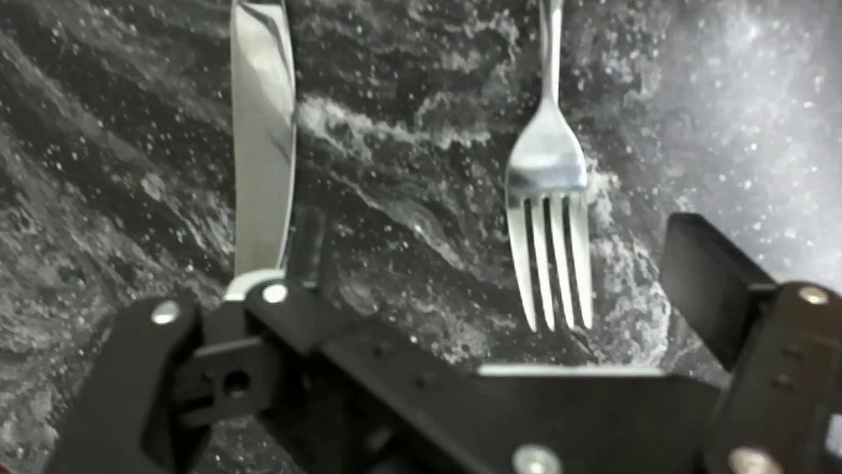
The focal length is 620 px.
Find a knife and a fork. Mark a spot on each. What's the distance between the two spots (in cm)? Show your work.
Knife: at (264, 74), depth ≈ 19.6 cm
Fork: at (547, 162), depth ≈ 20.3 cm
Offset in the image plane ≈ 9.6 cm
Depth offset = 20.3 − 19.6 = 0.7 cm
Total distance = √(offset in the image plane² + depth offset²) = √(9.6² + 0.7²) = 9.6 cm
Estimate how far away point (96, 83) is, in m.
0.203
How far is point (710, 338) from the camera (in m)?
0.138
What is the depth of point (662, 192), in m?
0.208
